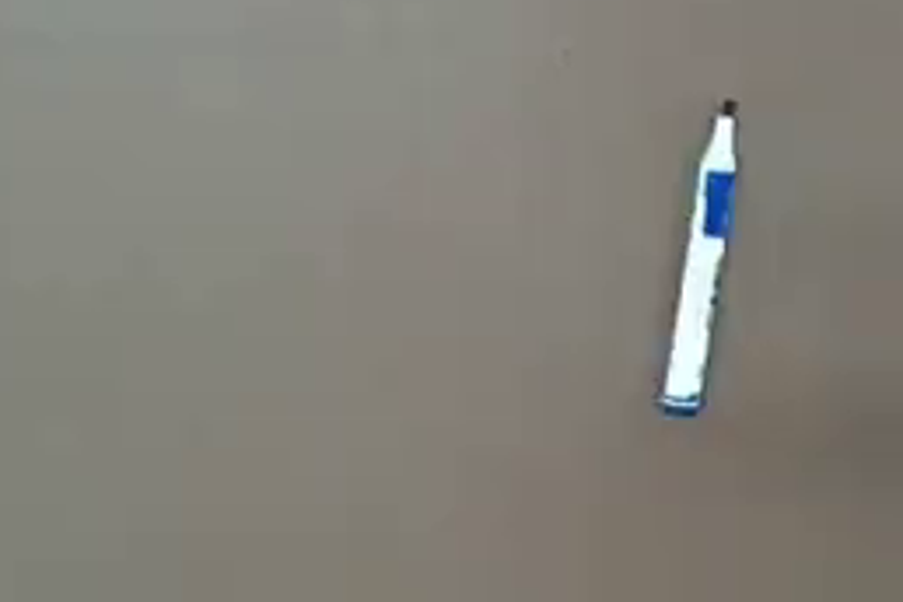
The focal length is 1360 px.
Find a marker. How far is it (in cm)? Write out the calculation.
Position in the image: (719, 162)
Edges: (678, 416), (732, 102)
Apparent size = √((732 − 678)² + (416 − 102)²) = 319 px
Real size ≈ 13.9 cm
Depth = focal length × real size ÷ apparent size = 1360 × 13.9 ÷ 319 = 59.3 cm
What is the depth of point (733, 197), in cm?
59.2
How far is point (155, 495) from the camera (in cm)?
60.6
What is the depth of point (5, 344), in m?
0.599
